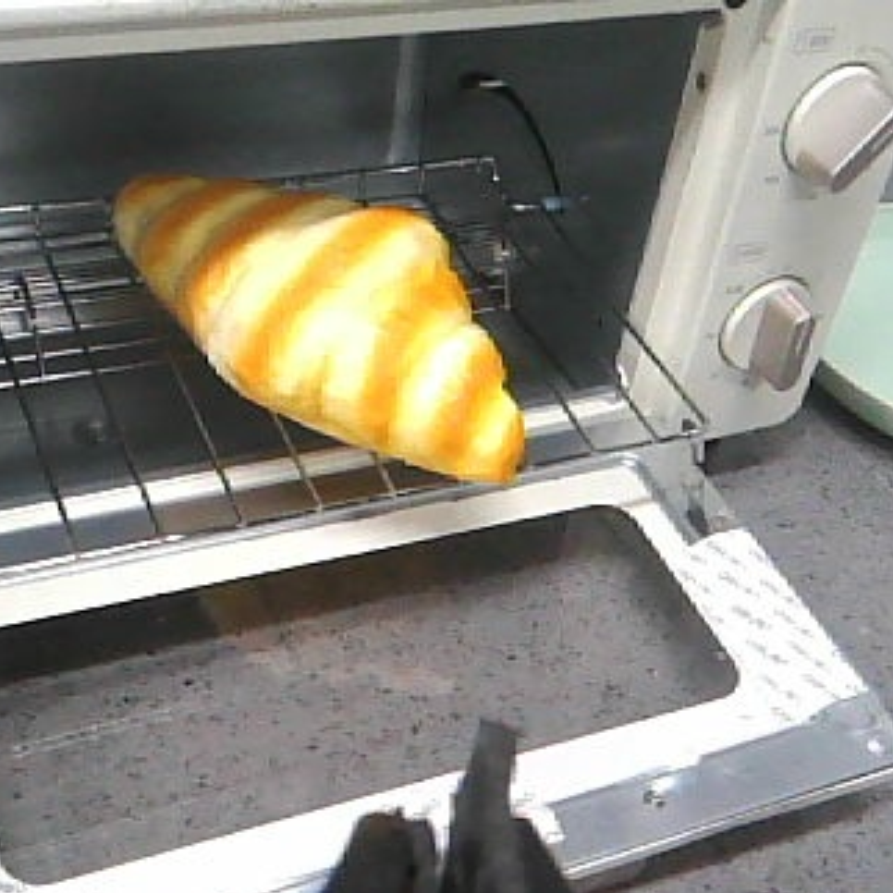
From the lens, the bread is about 38 cm away.
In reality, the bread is 6 cm wide.
